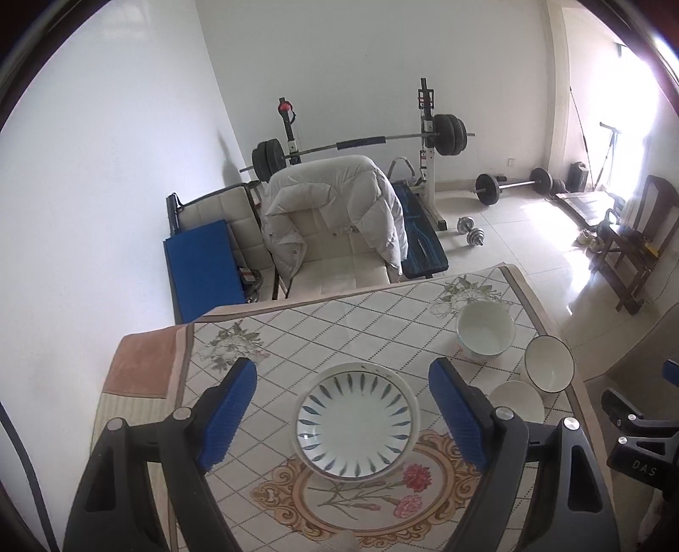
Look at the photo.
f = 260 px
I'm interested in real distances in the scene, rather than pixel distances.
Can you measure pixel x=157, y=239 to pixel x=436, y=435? About 1.166 metres.
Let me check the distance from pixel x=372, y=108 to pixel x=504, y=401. About 2.087 metres.
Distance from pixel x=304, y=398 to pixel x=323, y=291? About 0.657 metres.
